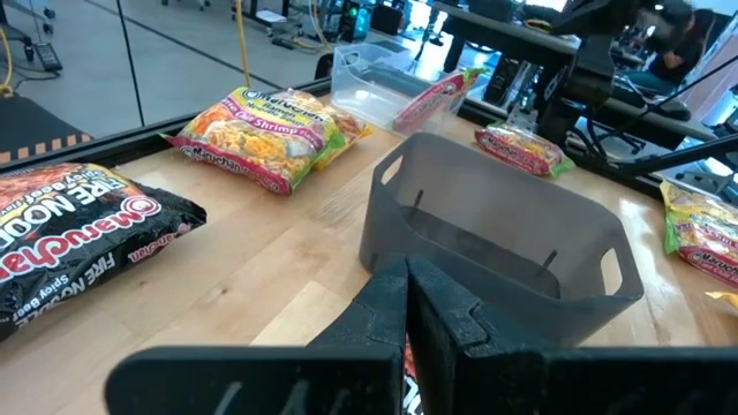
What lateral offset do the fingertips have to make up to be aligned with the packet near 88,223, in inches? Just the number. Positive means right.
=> -7.1
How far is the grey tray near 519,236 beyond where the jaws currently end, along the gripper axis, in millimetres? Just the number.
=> 247
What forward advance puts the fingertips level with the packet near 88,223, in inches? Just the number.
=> 4.3
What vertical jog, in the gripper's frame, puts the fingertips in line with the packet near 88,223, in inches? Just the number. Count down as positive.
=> 1.1
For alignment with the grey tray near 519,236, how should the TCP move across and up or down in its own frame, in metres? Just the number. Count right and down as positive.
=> 0.137, 0.096
